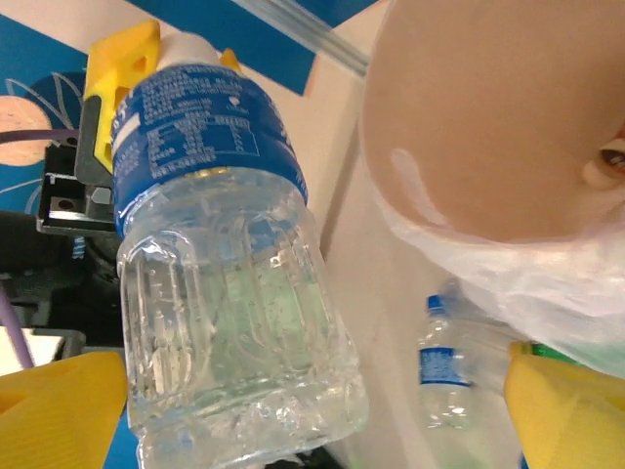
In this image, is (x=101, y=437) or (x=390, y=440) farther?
(x=390, y=440)

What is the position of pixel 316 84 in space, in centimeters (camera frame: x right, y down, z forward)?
(1.3, -32.0, 81.7)

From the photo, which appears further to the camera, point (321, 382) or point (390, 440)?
point (390, 440)

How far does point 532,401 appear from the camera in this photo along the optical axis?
0.275 ft

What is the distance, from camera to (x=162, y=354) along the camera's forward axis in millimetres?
85

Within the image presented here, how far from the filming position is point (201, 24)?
26.88 inches

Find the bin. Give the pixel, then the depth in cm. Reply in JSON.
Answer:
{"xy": [488, 117], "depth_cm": 34.3}

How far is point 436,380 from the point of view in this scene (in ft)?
1.44

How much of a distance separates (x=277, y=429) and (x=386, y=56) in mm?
281

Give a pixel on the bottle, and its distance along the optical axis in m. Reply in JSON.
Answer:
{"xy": [225, 274], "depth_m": 0.091}

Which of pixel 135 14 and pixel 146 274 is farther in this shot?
pixel 135 14

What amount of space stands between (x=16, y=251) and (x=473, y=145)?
0.35 metres

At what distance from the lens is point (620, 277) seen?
0.408ft

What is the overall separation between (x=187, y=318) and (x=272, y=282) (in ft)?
0.07

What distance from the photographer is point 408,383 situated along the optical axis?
0.54m

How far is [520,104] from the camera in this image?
35.1 cm

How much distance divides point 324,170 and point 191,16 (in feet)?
1.27

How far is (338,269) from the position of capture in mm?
751

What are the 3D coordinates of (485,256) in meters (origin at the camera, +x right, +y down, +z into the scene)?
(0.076, 0.010, 0.166)
